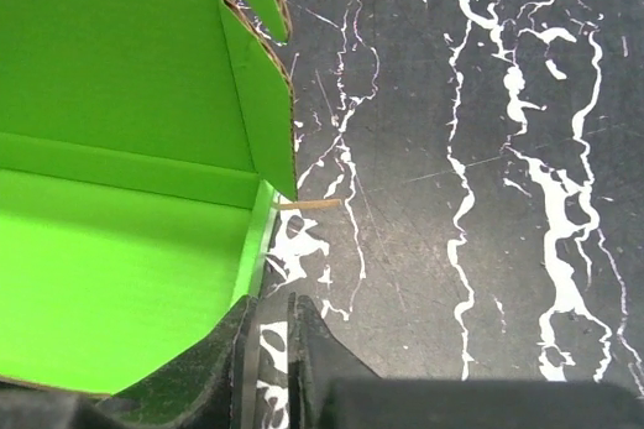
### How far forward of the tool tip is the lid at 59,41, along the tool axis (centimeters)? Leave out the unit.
4.0

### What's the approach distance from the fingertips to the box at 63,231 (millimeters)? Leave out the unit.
48

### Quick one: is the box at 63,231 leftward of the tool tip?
Yes

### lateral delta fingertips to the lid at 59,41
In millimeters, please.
50 left

